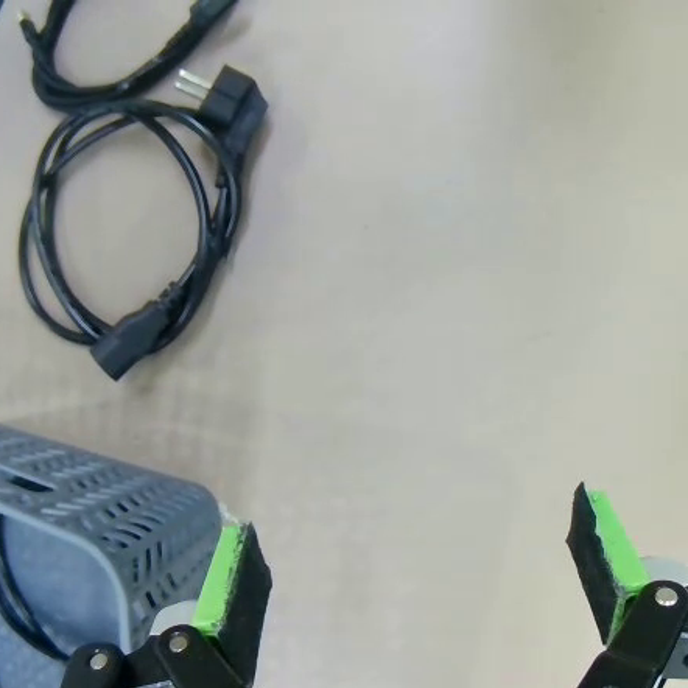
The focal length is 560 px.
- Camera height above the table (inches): 11.6
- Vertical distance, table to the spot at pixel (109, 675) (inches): 8.7
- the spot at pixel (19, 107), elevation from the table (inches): 0.0
